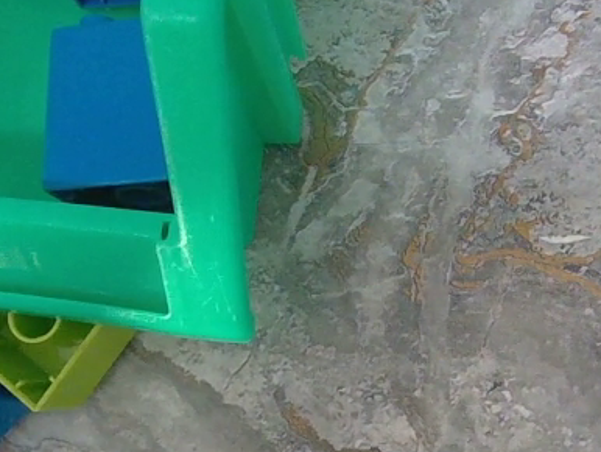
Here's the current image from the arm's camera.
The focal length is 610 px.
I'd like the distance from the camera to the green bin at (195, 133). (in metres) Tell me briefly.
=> Somewhere near 0.093 m.
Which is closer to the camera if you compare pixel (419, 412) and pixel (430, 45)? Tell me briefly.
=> Pixel (419, 412), it seems.
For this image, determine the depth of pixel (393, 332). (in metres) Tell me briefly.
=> It's roughly 0.144 m from the lens.
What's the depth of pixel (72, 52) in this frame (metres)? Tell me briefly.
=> Pixel (72, 52) sits about 0.137 m away.
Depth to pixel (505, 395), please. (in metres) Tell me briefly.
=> I'd say 0.136 m.
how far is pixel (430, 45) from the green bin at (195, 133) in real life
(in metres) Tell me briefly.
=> Best guess: 0.090 m.
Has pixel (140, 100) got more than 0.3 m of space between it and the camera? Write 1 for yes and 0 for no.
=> 0
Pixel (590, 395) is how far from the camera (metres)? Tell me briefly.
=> Somewhere near 0.133 m.
